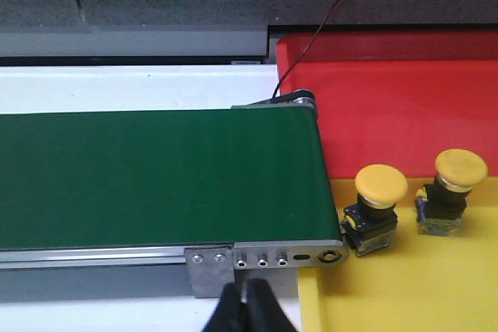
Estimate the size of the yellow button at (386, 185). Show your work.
Real span ~ 3.7 cm
Endpoints: (356, 175), (406, 192)
Span in pixels = sqrt((406 - 356)**2 + (192 - 175)**2) = 53 px
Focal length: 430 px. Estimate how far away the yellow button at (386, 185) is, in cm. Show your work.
Distance from the camera = focal length * real span / span in pixels = 430 * 3.7 / 53 = 30.0 cm
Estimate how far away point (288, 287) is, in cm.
35.0
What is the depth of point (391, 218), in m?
0.340
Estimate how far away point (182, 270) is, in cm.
36.2
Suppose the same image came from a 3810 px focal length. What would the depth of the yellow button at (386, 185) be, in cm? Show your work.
Distance from the camera = focal length * real span / span in pixels = 3810 * 3.7 / 53 = 266.0 cm
